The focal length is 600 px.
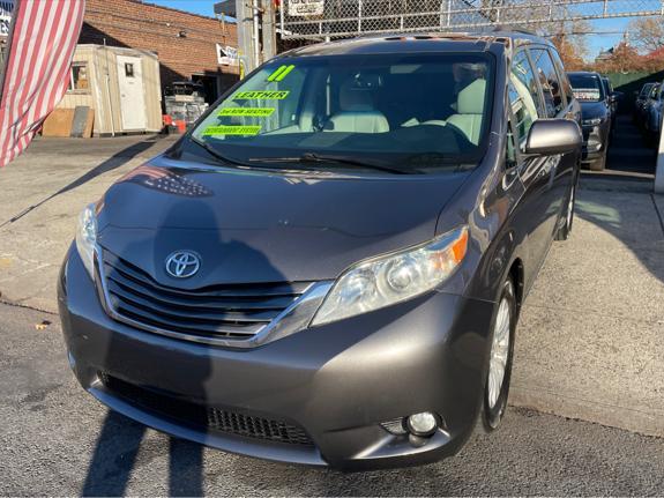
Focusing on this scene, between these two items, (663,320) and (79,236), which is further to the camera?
(663,320)

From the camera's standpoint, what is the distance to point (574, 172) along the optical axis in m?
5.30

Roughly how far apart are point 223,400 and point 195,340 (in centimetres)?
24

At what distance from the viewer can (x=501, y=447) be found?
8.88 ft

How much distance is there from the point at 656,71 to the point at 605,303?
31399 mm

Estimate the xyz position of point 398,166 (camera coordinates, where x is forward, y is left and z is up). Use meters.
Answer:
(2.77, -0.31, 0.38)

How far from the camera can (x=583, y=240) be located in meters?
5.92

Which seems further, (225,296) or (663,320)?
(663,320)

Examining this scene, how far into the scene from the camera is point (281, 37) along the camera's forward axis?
31.6ft

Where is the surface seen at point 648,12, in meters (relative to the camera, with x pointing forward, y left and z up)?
(7.77, -4.13, 3.09)

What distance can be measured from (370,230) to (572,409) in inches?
62.2

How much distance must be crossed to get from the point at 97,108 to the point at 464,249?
1710 cm

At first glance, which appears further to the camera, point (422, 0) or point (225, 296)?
point (422, 0)

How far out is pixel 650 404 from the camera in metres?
3.04

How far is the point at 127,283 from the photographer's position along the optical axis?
2.38 metres

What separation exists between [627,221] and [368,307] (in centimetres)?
561

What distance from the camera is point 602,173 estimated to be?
10.2 meters

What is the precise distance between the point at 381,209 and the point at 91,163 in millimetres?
10294

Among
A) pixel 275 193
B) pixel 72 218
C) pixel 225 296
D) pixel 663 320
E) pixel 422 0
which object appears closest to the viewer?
pixel 225 296

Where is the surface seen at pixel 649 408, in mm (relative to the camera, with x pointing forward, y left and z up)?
(3011, -1604, -805)

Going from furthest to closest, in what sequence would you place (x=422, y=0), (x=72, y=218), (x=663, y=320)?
1. (x=422, y=0)
2. (x=72, y=218)
3. (x=663, y=320)

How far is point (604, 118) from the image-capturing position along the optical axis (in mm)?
9772

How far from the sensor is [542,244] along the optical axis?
12.5 feet
